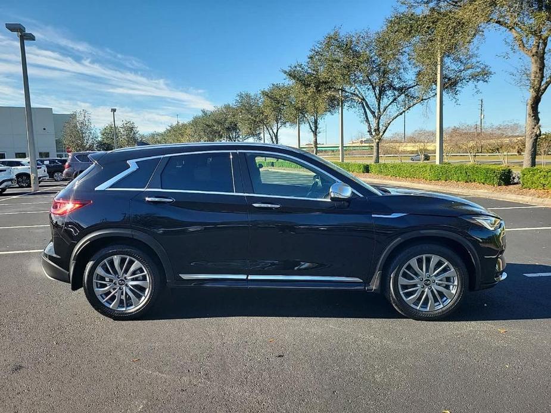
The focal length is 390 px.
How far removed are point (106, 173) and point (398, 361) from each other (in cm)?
327

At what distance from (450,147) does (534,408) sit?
3883 cm

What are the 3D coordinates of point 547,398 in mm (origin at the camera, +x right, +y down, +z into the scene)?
(1847, 1304, 2652)

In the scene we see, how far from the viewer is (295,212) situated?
3775 mm

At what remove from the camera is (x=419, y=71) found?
75.6 feet

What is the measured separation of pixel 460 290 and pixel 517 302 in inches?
40.5

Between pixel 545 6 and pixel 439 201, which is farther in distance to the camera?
pixel 545 6

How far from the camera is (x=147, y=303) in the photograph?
3.96 meters

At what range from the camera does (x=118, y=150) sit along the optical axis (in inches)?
166

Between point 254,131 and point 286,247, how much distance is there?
44.9m

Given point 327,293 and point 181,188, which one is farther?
point 327,293

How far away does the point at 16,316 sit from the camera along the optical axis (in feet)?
13.6

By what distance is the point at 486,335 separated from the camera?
141 inches

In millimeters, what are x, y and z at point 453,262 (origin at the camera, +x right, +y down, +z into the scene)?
(1733, 550, 3816)

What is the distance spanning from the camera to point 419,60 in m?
18.6

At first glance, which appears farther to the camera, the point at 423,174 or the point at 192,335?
the point at 423,174

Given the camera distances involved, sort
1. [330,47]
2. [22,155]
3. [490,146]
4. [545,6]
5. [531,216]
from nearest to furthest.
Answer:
[531,216]
[545,6]
[330,47]
[490,146]
[22,155]

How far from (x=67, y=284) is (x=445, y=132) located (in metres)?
39.0

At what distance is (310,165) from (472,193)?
13448mm

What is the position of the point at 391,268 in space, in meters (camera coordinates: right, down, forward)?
(1.14, 0.61, 3.83)

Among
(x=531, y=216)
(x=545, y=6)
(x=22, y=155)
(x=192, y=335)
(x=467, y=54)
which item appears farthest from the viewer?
(x=22, y=155)

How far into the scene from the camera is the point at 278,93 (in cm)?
3781

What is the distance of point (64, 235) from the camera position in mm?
3918
